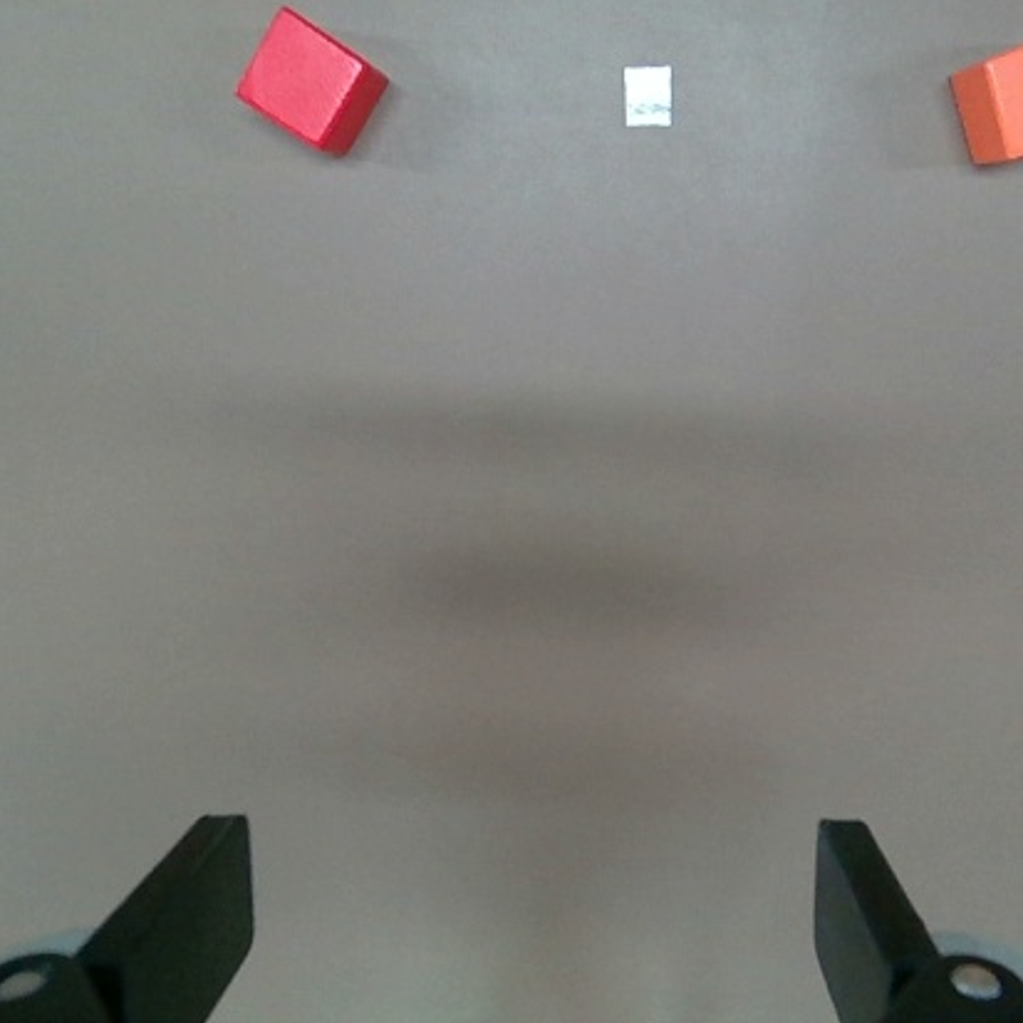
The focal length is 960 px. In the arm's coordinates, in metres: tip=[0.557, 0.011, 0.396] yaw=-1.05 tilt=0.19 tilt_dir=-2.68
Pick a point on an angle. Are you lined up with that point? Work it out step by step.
Angle: pixel (315, 80)
Spot straight below the gripper: (585, 393)
Gap right in the picture ~ -0.127 m
Gap up in the picture ~ 0.164 m
Picture right, in the arm's axes = (cos(yaw), sin(yaw)) = (cos(-1.05), sin(-1.05)) = (0.498, -0.867)
Picture up, in the arm's axes = (-sin(yaw), cos(yaw)) = (0.867, 0.498)
Move = gap right * picture right + gap up * picture up = -0.127 * (0.498, -0.867) + 0.164 * (0.867, 0.498) = (0.079, 0.192) m
Target = tip + move = (0.557, 0.011) + (0.079, 0.192) = (0.636, 0.203) m
Distance to move = sqrt(0.079**2 + 0.192**2) = 0.208 m
Lined up (within 0.02 m)? 0.208 >= 0.02, so no
